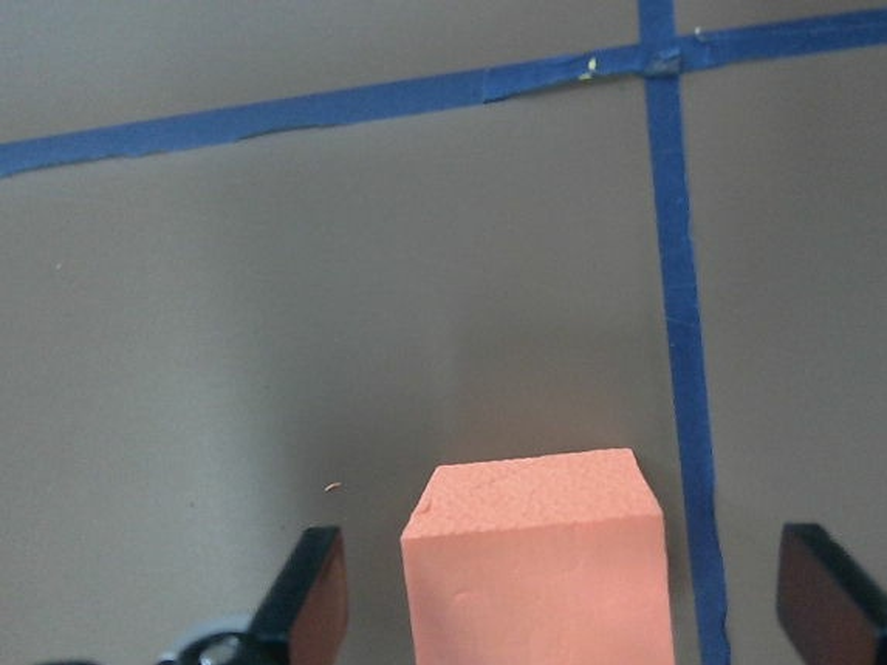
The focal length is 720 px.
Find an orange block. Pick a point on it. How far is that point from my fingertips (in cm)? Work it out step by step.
Where the fingertips would meet: at (560, 544), depth ≈ 15.9 cm
Orange block: at (534, 563), depth ≈ 16.0 cm
Forward = object depth - fingertip depth = 16.0 - 15.9 = 0.1 cm
Right of the fingertips ≈ -0.6 cm
Down from the fingertips ≈ 0.5 cm
Straight-line distance = √(forward² + right² + down²) = √(0.1² + (-0.6)² + 0.5²) = 0.8 cm
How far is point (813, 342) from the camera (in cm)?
21.0
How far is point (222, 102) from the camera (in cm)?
20.7
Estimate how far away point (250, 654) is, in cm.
10.2
